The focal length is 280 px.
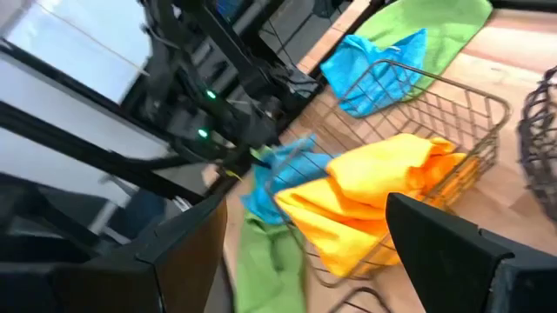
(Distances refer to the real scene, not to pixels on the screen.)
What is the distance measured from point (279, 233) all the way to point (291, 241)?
33mm

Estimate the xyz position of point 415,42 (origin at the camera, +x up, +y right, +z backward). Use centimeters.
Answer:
(20.8, 23.9, -50.8)

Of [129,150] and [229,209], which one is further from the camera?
[129,150]

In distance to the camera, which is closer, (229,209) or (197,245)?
(197,245)

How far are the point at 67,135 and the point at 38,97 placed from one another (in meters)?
2.565

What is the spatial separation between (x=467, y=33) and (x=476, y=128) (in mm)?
200

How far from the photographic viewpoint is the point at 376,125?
538 millimetres

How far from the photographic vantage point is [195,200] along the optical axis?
2.448ft

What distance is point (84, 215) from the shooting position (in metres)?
1.713

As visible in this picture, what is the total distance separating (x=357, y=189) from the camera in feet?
1.159

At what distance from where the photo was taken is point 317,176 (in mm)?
526

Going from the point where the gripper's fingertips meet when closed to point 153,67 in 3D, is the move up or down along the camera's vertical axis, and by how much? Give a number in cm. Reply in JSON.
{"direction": "up", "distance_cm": 15.9}

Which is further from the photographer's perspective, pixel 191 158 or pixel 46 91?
pixel 46 91

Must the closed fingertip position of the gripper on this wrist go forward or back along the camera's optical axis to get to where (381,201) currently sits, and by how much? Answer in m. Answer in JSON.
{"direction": "forward", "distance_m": 0.242}

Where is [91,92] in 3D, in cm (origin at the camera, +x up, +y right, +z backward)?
(56.9, -171.3, -248.5)

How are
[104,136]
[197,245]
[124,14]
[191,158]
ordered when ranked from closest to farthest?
1. [197,245]
2. [191,158]
3. [124,14]
4. [104,136]

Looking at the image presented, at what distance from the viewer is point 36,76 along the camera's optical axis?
91.98 inches

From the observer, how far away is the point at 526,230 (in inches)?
12.65

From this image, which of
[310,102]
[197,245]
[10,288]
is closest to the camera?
[10,288]

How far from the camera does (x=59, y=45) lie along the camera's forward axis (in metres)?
2.254

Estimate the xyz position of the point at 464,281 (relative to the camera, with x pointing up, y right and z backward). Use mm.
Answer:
(-30, 43, -67)

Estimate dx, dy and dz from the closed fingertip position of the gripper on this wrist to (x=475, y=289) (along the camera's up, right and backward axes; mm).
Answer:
(-12, 33, 45)

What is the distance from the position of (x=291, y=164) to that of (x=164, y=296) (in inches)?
19.45

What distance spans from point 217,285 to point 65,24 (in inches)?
103.55

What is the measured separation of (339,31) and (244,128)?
0.445m

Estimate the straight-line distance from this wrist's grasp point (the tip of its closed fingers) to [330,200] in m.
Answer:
0.273

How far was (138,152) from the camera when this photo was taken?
119.91 inches
